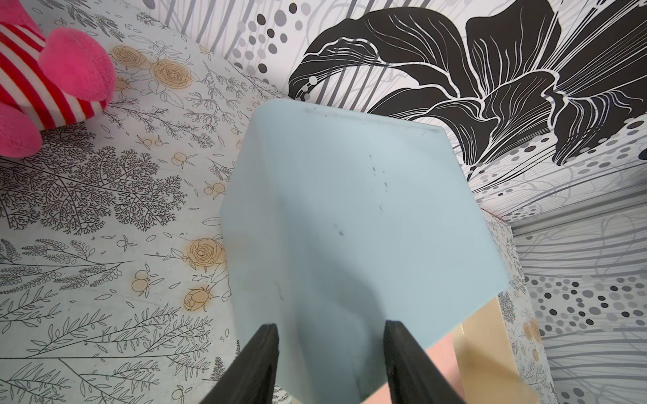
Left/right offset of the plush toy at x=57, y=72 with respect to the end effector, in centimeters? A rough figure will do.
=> Left by 19 centimeters
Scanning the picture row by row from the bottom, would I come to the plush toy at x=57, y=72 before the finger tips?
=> No
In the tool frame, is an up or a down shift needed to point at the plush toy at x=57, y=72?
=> Up
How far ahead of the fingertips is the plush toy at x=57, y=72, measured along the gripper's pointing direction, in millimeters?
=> 117 millimeters
